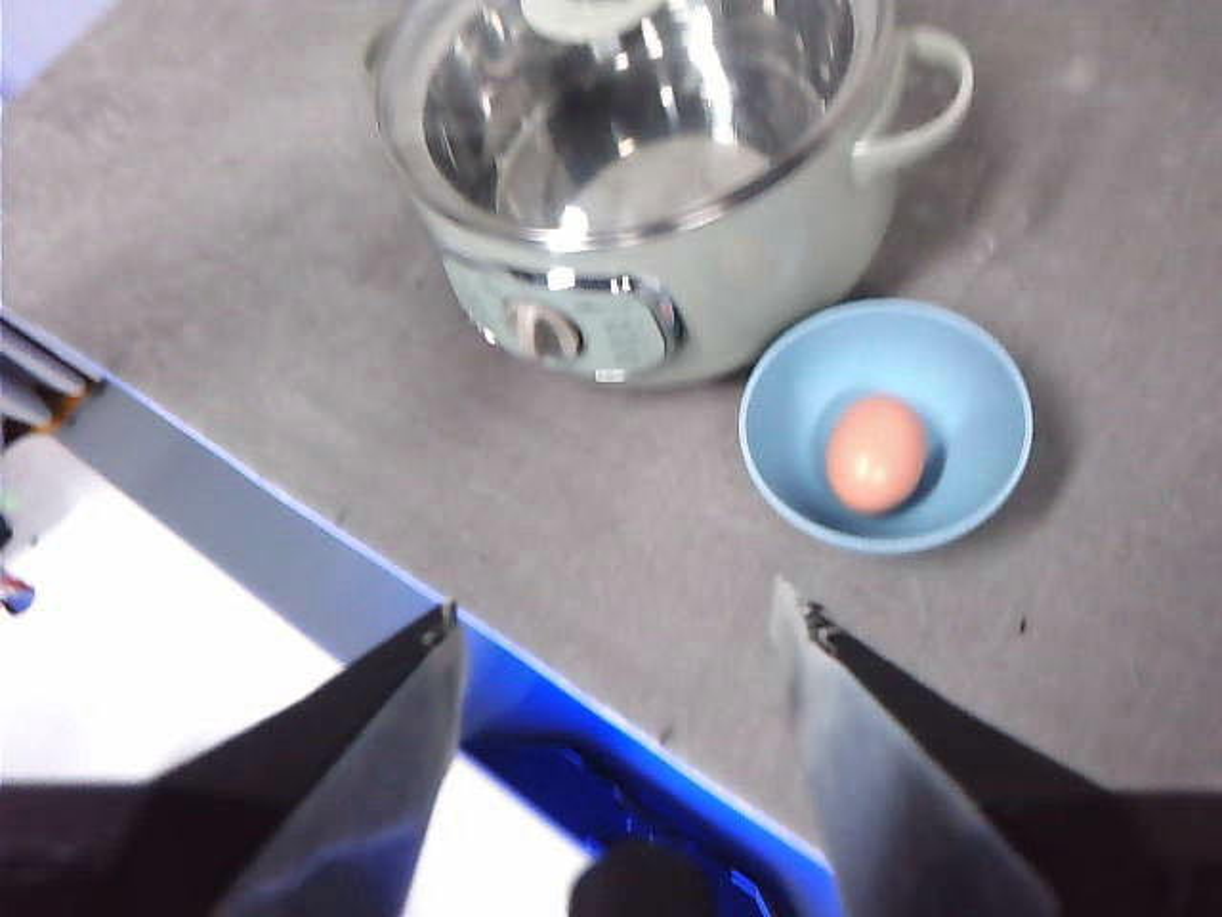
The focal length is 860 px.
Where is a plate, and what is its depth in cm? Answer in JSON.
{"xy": [963, 362], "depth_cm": 38.9}
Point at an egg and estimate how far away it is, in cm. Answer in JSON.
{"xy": [879, 449], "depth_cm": 38.2}
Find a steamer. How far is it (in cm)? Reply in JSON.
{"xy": [764, 247], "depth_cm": 36.2}
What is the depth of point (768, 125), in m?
0.47
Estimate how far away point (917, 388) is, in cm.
41.2
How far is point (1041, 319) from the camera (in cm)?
43.3
